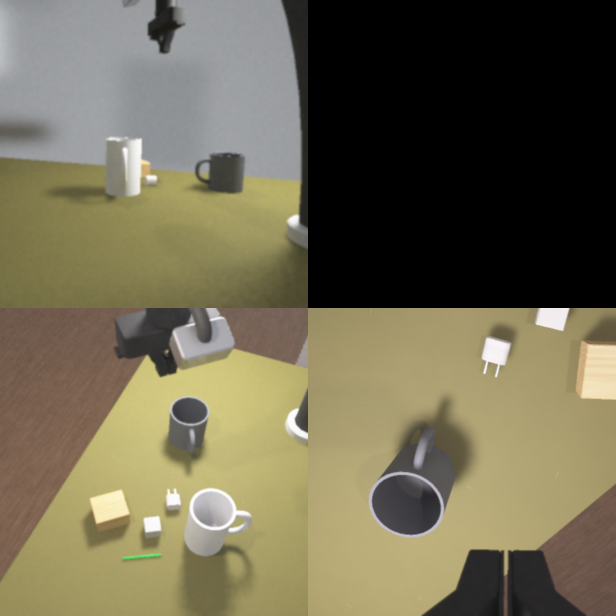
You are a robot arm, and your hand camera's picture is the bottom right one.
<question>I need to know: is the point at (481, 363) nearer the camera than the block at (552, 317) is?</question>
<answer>no</answer>
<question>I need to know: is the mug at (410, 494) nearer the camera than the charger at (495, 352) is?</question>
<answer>no</answer>
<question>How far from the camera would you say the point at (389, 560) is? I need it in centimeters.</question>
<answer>about 51.6 centimeters</answer>
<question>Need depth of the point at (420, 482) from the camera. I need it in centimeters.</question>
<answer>about 45.4 centimeters</answer>
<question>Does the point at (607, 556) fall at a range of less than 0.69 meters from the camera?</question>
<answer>no</answer>
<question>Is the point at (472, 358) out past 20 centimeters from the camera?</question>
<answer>yes</answer>
